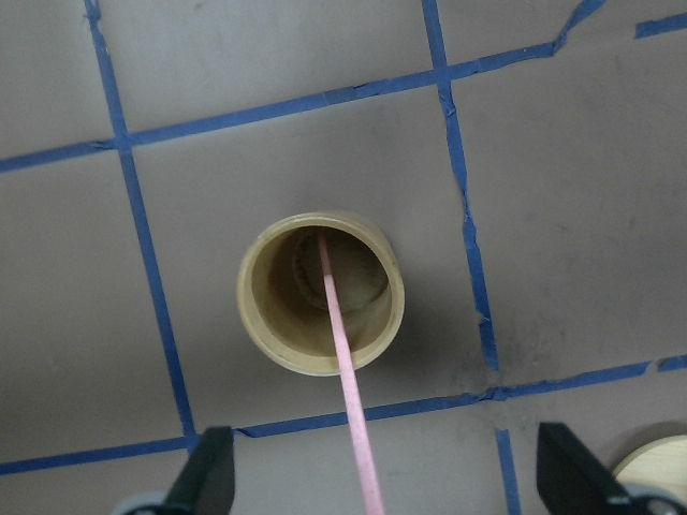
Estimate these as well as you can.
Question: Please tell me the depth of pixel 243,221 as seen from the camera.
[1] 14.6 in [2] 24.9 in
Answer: 1

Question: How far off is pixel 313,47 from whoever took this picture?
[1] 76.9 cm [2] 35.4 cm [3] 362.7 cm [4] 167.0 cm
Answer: 2

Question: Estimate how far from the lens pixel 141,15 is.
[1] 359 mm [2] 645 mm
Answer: 1

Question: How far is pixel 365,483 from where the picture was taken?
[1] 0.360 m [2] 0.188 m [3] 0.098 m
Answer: 2

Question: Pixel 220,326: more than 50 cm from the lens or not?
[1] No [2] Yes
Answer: 1

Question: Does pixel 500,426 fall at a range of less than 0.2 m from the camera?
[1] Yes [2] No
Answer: 2

